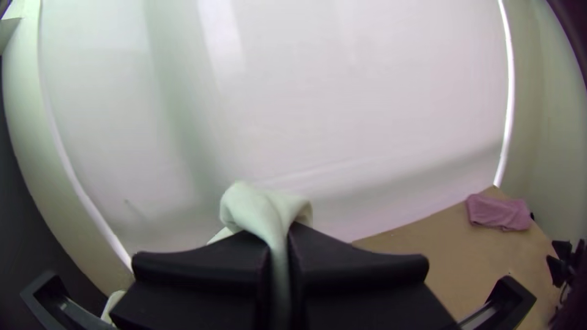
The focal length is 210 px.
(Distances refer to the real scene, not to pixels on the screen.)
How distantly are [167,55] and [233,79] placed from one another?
17.6cm

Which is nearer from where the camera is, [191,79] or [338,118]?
[191,79]

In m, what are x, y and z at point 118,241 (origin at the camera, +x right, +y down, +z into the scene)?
(-0.637, 0.288, 0.627)

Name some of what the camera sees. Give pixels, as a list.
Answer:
- t-shirt (260,211)

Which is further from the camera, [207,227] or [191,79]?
[207,227]

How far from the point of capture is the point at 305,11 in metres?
0.38

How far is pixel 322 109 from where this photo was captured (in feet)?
1.59

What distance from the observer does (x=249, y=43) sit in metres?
0.41

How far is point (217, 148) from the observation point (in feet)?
1.66

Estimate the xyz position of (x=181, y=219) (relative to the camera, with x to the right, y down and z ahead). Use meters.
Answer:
(-0.299, 0.154, 0.588)

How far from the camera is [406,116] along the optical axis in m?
0.50

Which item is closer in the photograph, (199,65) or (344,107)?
(199,65)

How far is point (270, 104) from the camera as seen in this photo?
0.47 metres

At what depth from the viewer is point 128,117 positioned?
44.1 cm

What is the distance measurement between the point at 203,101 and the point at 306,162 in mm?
295

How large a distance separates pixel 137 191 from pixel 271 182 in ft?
1.35

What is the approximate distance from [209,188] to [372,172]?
460 millimetres

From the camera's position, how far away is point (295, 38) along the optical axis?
1.341ft
